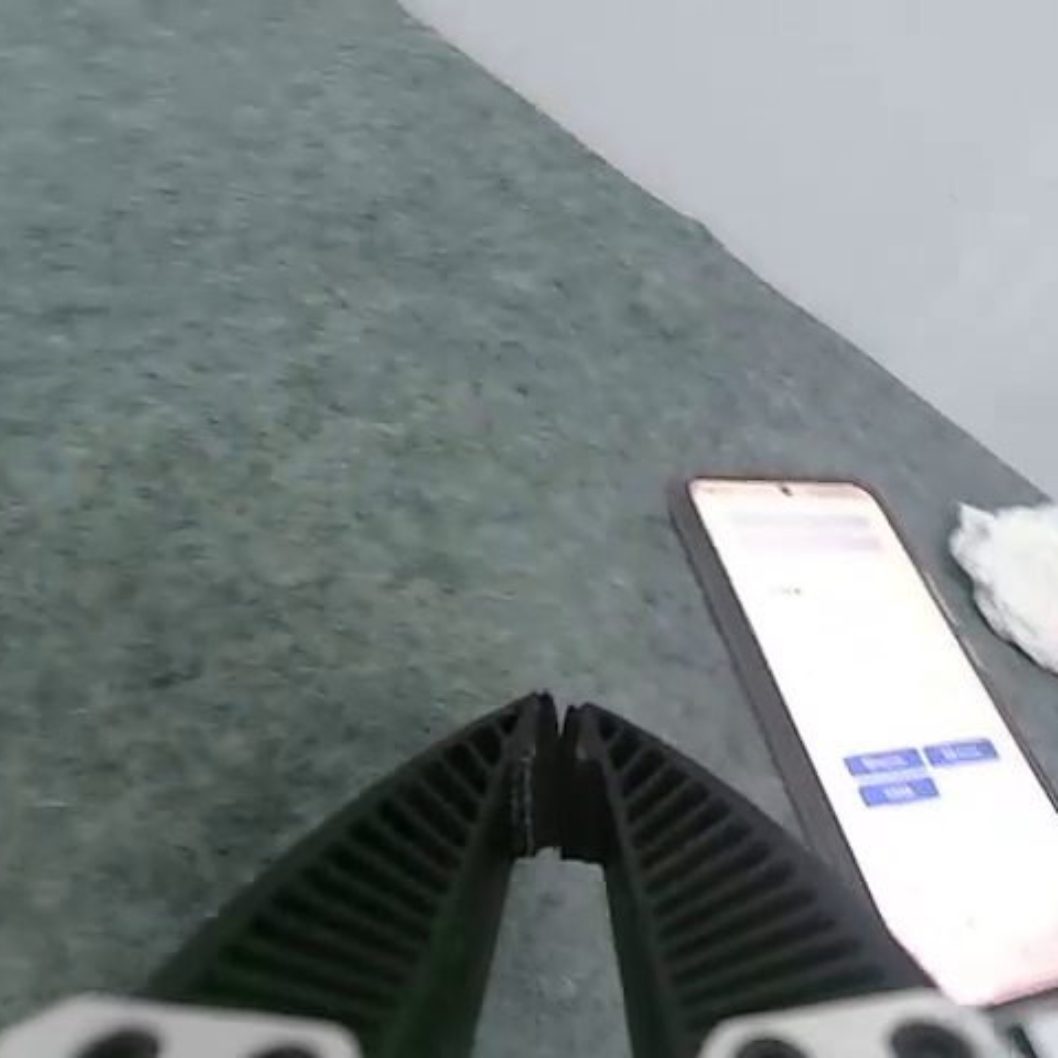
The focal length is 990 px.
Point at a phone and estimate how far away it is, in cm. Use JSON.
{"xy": [891, 730], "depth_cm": 26.1}
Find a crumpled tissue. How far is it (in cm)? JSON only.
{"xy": [1056, 583], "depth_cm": 32.3}
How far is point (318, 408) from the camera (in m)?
0.263
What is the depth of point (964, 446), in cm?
37.7
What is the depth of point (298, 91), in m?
0.369
